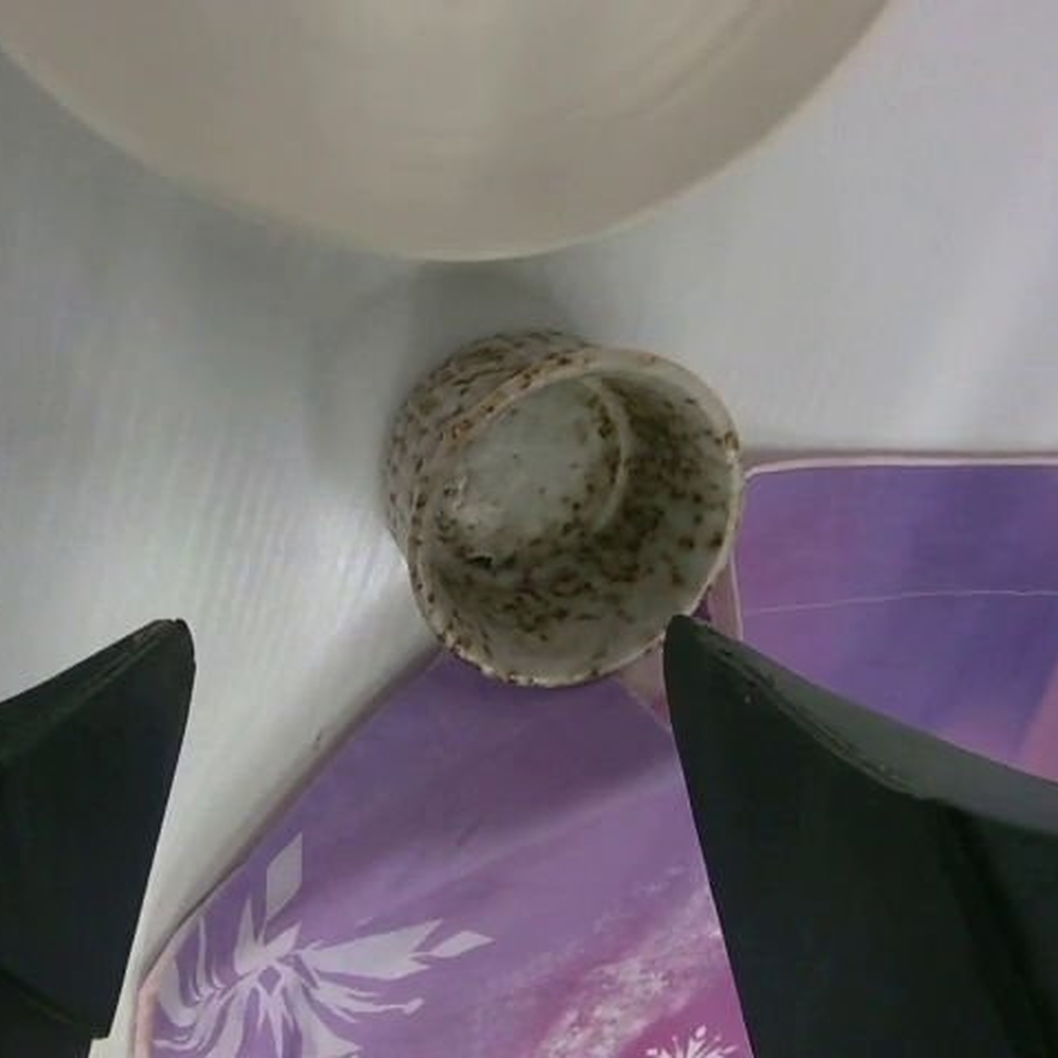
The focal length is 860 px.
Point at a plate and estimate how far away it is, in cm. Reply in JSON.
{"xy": [463, 131], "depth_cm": 16.7}
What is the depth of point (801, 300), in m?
0.208
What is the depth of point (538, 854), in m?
0.255
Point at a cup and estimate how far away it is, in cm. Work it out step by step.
Position in the image: (563, 472)
Opposite edges: (384, 473), (730, 552)
Apparent size = sqrt((730 - 384)**2 + (552 - 473)**2) = 355 px
True size ~ 7.6 cm
Depth = focal length * true size / apparent size = 860 * 7.6 / 355 = 18.4 cm
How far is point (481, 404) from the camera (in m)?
0.159
